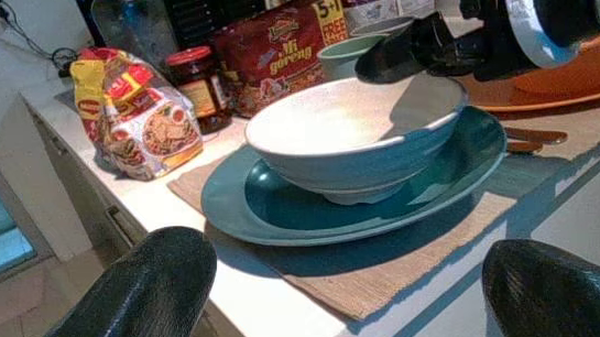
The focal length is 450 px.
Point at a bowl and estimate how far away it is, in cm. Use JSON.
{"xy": [323, 137], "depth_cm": 36.5}
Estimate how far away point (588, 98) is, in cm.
37.2
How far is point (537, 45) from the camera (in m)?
0.230
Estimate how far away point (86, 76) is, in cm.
52.1
